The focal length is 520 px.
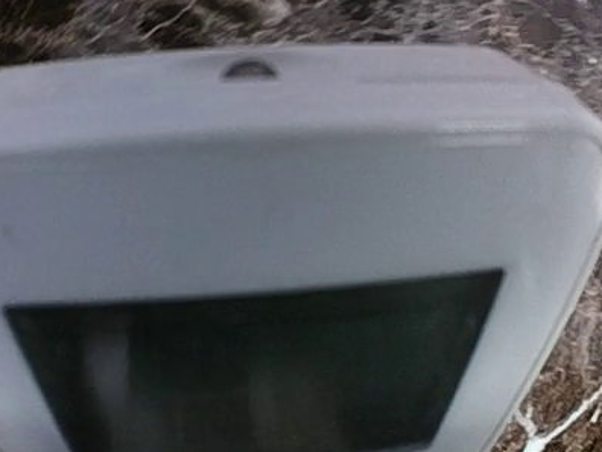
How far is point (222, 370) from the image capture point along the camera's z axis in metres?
0.04

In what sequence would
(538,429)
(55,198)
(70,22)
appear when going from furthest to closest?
(538,429) → (70,22) → (55,198)

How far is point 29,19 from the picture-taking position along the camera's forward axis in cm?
10.6

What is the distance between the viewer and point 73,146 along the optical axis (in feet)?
0.09

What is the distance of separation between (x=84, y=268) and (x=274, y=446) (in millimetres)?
27

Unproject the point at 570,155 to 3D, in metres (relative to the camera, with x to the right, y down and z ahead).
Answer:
(0.019, -0.005, 0.034)

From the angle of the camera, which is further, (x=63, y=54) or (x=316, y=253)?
(x=63, y=54)

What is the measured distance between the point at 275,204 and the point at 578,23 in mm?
233

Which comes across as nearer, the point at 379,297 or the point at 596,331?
the point at 379,297

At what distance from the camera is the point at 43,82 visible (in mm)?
35

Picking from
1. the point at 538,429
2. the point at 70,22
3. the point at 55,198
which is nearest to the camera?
the point at 55,198

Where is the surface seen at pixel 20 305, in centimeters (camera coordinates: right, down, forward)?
(-2.0, 0.6, 3.3)

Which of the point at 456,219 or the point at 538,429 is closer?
the point at 456,219

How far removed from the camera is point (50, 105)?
0.105ft

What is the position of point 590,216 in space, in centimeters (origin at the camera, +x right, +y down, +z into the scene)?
(2.3, -0.1, 3.7)

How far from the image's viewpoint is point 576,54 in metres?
0.20

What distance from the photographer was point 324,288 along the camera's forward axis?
3.6 cm

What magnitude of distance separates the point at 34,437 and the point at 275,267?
0.03 meters

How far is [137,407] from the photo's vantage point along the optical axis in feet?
0.14

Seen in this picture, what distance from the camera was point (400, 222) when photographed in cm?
3.4

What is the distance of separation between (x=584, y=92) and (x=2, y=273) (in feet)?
0.78
